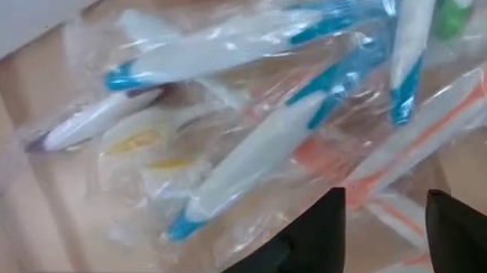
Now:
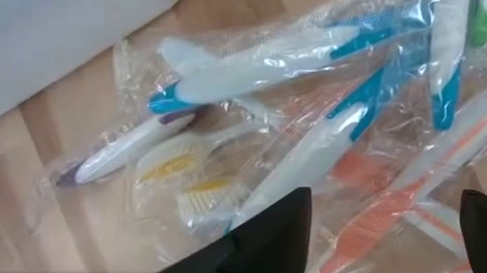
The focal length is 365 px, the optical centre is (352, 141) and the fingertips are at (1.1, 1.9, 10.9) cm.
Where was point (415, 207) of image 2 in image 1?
[374, 198]
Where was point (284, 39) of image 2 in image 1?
[246, 21]
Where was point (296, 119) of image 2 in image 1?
[257, 102]
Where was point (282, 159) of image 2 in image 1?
[241, 143]
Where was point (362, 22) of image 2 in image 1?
[326, 7]
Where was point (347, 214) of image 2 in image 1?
[304, 200]
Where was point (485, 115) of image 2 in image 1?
[446, 113]
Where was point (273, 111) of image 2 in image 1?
[236, 92]
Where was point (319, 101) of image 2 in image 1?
[281, 85]
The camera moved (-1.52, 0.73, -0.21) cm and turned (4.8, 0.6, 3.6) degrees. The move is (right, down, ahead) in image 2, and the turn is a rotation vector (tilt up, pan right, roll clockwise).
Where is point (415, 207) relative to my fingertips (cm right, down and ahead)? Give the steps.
Same point in image 1: (374, 198)
Lens distortion: small
Corrected for the turn = (374, 198) rotated by (-4.8, -0.6, -3.6) degrees = (375, 228)
Parallax in x = 375 - 415 = -40 px
Pixels from centre = 375 - 352 = 23 px
Depth = (focal length * move right - pixels from centre * move ahead) / parallax = (365 * (-1.52) - 23 * (-0.21)) / (-40) = (-554.8 - (-4.83)) / (-40) = -549.97 / (-40) = 13.7 cm
Right of the camera = (x - centre x) * depth / focal length = (415 - 352) * 13.7 / 365 = 2.4 cm
Down from the camera = (y - centre y) * depth / focal length = (207 - 141) * 13.7 / 365 = 2.5 cm
Offset = (right, down, depth) - fingertips = (2.4, 2.5, 13.7) - (1.1, 1.9, 10.9) = (1.3, 0.6, 2.8) cm
Would closing now pinch that exact spot? no
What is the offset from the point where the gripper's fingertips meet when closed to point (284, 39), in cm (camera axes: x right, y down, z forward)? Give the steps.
Same point in image 1: (246, 21)
Lens distortion: small
Corrected for the turn = (246, 21) rotated by (-4.8, -0.6, -3.6) degrees = (238, 61)
Parallax in x = 238 - 284 = -46 px
Pixels from centre = 238 - 352 = -114 px
Depth = (focal length * move right - pixels from centre * move ahead) / parallax = (365 * (-1.52) - (-114) * (-0.21)) / (-46) = (-554.8 - 23.94) / (-46) = -578.74 / (-46) = 12.6 cm
Right of the camera = (x - centre x) * depth / focal length = (284 - 352) * 12.6 / 365 = -2.3 cm
Down from the camera = (y - centre y) * depth / focal length = (39 - 141) * 12.6 / 365 = -3.5 cm
Offset = (right, down, depth) - fingertips = (-2.3, -3.5, 12.6) - (1.1, 1.9, 10.9) = (-3.4, -5.4, 1.7) cm
Would closing now pinch that exact spot? no
